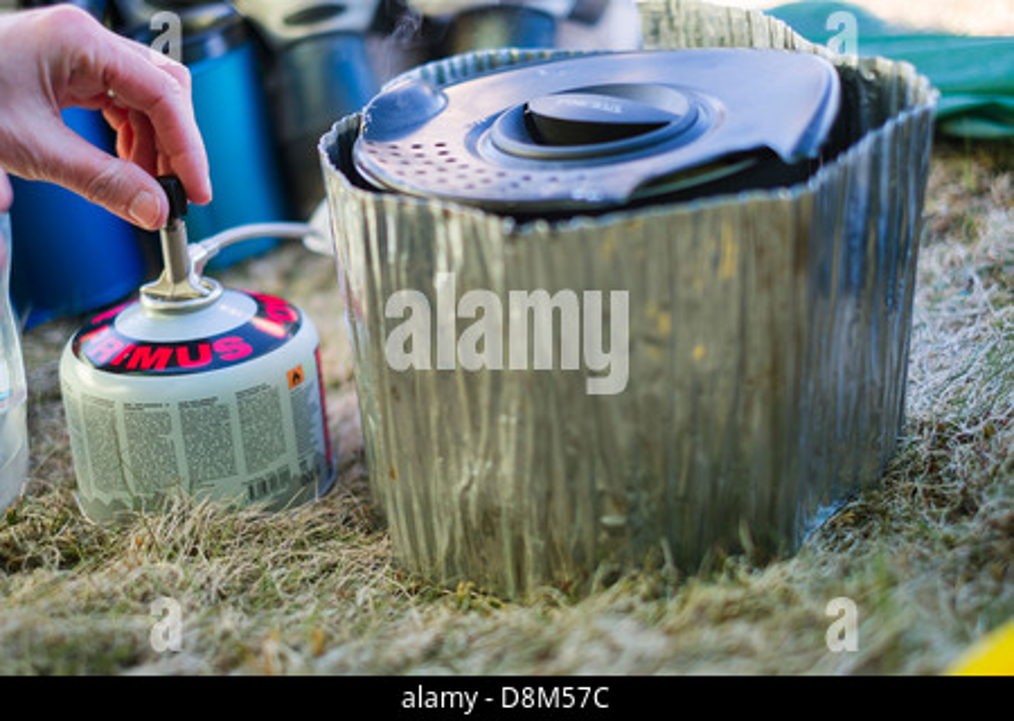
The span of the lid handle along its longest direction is 5.7 centimetres.
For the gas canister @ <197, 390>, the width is 12.3 centimetres.
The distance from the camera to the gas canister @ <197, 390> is 66.8 centimetres.
